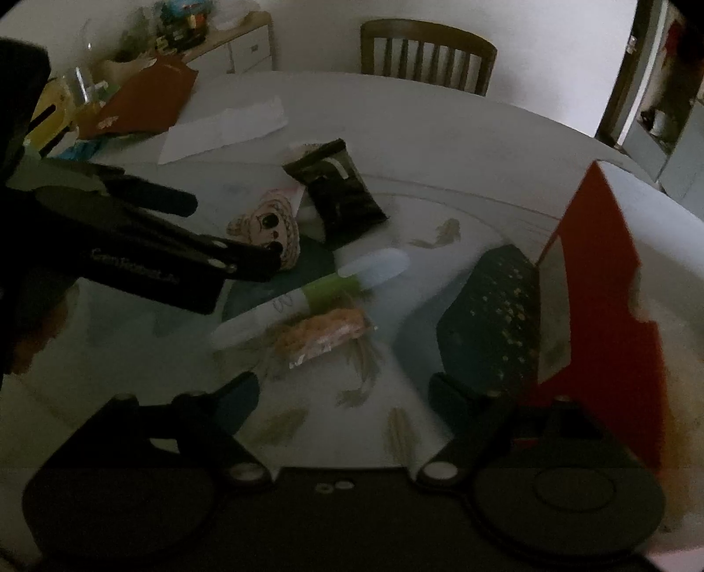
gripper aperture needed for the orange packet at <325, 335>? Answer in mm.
About 23 mm.

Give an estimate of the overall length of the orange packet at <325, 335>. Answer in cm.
About 5.8 cm.

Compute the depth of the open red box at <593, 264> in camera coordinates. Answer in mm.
About 141 mm.

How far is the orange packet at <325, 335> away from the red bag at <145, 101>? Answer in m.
About 0.491 m.

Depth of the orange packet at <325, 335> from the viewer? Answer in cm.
About 19.0 cm.

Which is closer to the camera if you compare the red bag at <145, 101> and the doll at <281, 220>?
The doll.

